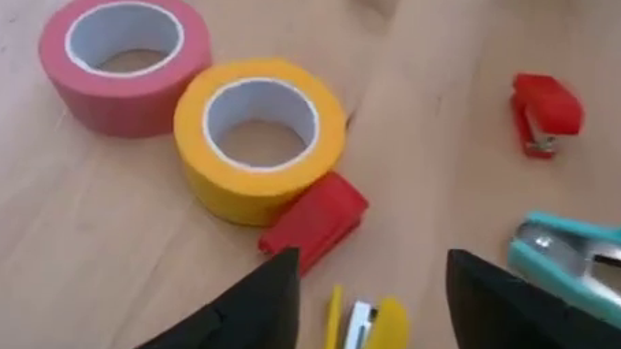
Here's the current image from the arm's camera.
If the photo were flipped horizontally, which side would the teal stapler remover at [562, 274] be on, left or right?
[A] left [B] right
A
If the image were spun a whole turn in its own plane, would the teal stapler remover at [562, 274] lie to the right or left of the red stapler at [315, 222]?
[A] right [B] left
A
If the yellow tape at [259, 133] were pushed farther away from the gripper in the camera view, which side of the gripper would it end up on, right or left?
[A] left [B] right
A
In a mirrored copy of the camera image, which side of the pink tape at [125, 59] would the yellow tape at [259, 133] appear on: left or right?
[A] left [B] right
A
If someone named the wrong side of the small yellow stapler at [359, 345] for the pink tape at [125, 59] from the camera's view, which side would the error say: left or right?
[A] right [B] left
A
